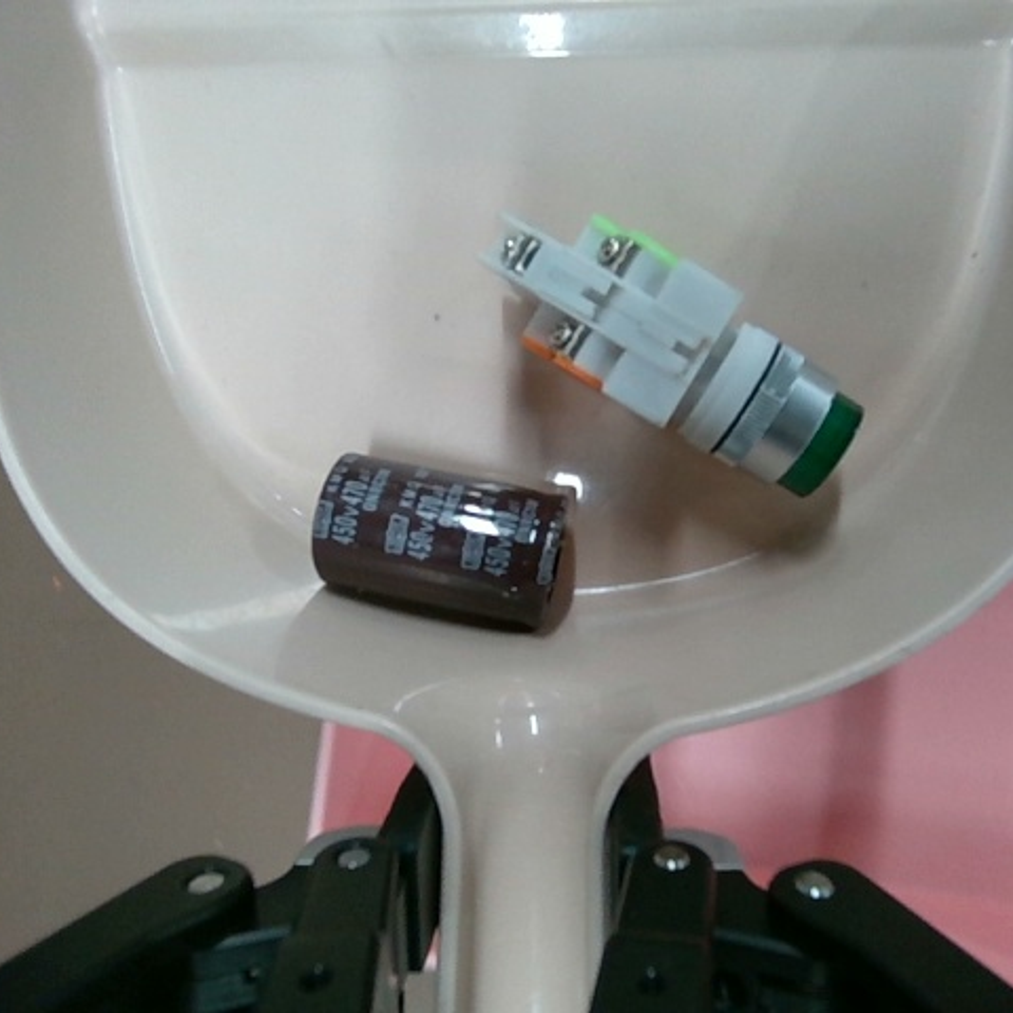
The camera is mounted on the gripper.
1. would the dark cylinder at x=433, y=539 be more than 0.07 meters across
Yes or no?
no
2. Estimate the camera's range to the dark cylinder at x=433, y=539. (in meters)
Around 0.175 meters.
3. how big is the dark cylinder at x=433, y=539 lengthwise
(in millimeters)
close to 54 millimeters
